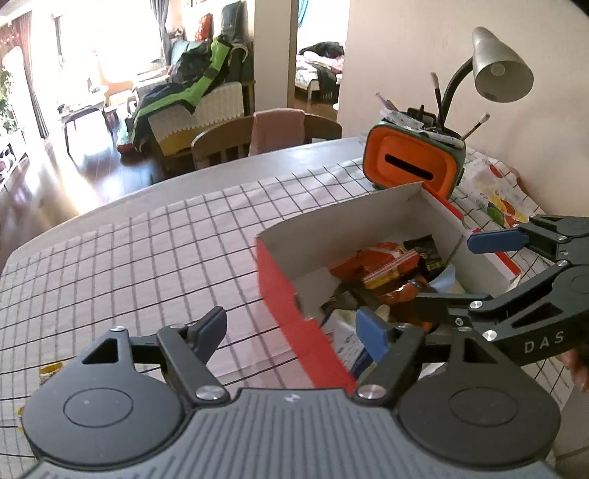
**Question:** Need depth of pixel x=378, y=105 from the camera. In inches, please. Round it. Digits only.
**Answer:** 39

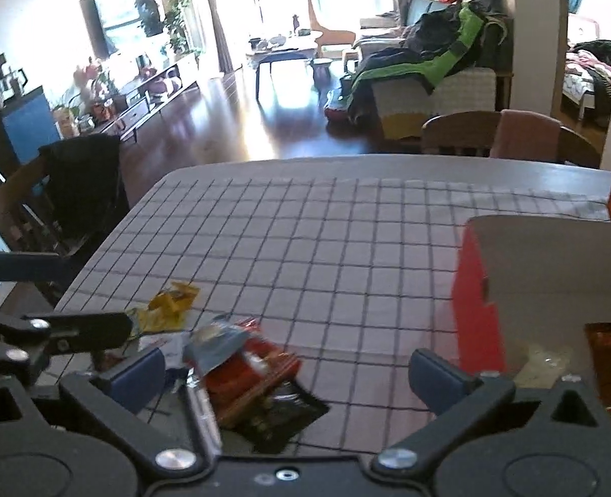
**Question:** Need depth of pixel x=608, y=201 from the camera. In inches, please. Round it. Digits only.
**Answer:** 18

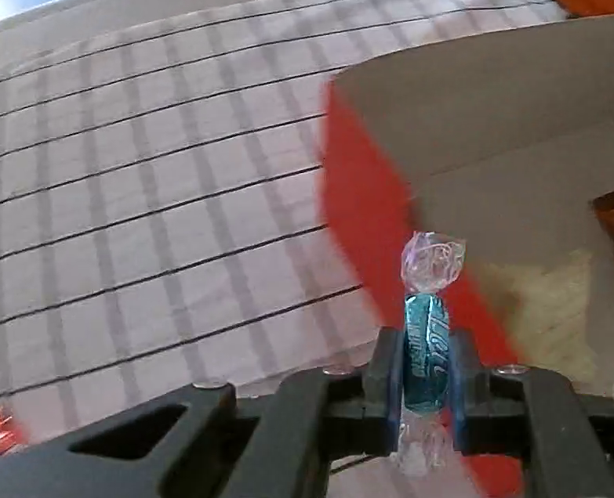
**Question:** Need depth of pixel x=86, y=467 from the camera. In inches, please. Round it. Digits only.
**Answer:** 3

